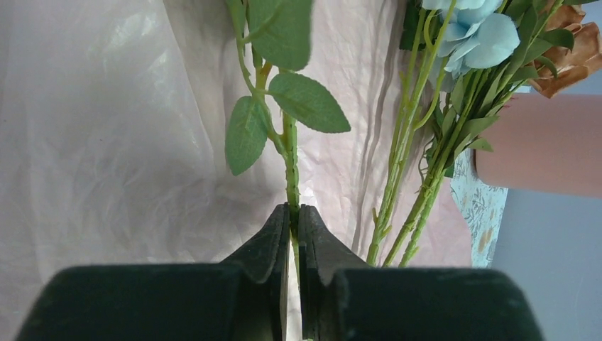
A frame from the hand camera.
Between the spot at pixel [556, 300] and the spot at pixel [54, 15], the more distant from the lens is the spot at pixel [556, 300].
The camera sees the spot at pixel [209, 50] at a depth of 5 in.
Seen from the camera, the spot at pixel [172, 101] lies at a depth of 5 in.
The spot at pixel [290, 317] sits 7 in from the camera.
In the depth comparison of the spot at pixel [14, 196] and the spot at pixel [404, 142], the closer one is the spot at pixel [14, 196].
